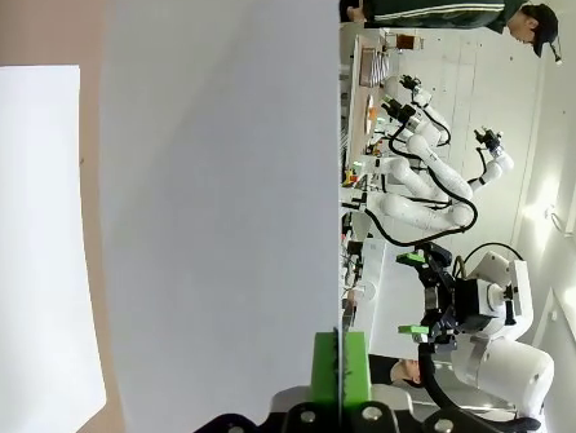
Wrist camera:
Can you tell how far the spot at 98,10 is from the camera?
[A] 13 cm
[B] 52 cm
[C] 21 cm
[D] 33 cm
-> D
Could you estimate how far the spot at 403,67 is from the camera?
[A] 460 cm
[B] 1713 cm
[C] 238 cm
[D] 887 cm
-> A
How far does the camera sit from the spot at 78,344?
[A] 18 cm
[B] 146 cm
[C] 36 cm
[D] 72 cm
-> C
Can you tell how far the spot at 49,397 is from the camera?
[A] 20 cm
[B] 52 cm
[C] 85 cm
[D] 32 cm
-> D
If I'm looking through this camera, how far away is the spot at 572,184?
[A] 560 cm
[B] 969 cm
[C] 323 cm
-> C
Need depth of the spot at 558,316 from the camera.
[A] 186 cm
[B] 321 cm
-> B
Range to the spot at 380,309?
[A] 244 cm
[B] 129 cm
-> A
